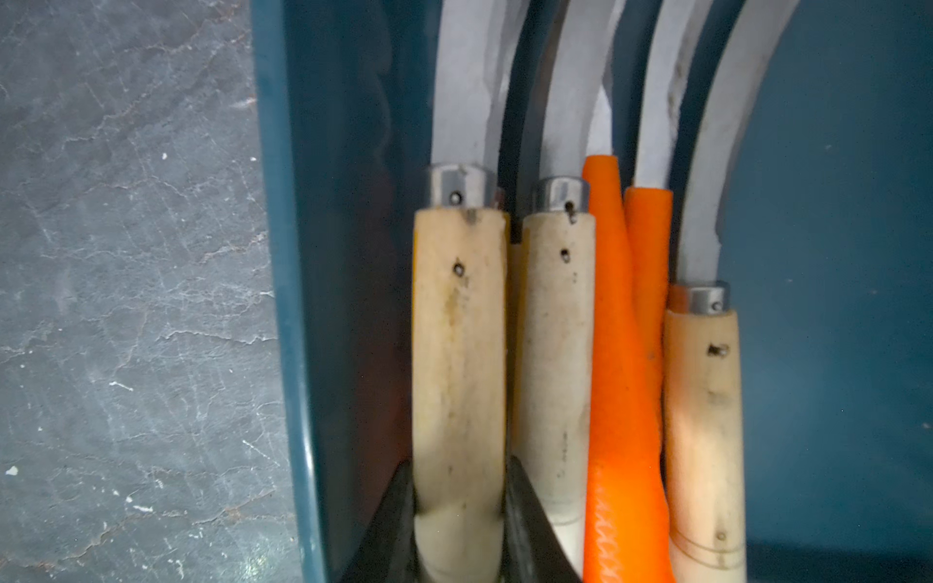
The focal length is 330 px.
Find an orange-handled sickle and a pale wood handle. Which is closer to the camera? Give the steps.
Orange-handled sickle: at (627, 505), depth ≈ 10.2 cm
Pale wood handle: at (458, 274), depth ≈ 6.8 cm
Compare the depths: 6.8 < 10.2
Closer to the camera: pale wood handle
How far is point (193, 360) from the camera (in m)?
0.17
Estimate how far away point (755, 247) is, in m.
0.12
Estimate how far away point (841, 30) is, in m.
0.10
